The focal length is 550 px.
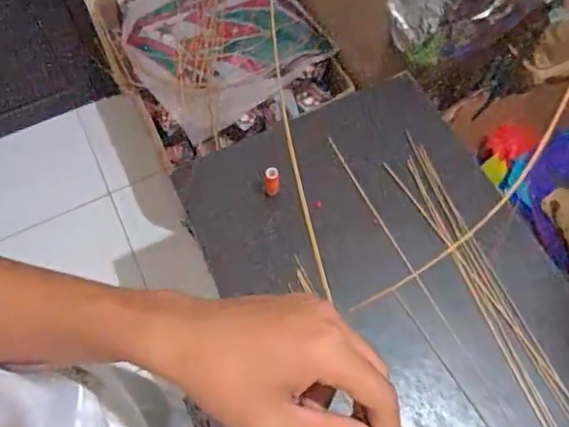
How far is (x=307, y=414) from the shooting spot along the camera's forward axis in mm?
308

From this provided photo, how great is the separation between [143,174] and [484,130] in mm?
956

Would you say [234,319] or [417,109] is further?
[417,109]

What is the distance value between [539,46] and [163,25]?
84.1 cm

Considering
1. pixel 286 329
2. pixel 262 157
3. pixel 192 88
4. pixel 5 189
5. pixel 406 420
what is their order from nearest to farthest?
pixel 286 329 < pixel 406 420 < pixel 262 157 < pixel 192 88 < pixel 5 189

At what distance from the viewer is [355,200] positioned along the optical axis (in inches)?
33.04

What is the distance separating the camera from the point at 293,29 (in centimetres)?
116.7

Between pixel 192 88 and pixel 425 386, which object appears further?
pixel 192 88

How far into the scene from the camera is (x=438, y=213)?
29.75 inches

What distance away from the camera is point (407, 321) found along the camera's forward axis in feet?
2.32

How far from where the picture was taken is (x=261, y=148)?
839mm

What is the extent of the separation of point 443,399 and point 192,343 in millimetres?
462

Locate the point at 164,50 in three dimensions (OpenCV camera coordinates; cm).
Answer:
(-26.7, -36.3, 117.6)

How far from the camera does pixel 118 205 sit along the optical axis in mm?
1615

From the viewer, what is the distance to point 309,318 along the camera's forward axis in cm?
30.2

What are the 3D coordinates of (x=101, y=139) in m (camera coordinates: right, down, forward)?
(-0.558, -0.223, 1.599)

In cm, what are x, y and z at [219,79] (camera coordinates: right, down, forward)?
(-14.2, -28.9, 115.3)

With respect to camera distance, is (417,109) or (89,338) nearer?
(89,338)

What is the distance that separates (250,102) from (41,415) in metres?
0.92

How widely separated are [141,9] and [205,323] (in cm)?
116.7

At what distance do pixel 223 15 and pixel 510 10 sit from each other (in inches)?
24.01

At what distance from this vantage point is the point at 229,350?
29.7 centimetres

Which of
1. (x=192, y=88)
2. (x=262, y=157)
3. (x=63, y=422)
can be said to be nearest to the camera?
(x=63, y=422)
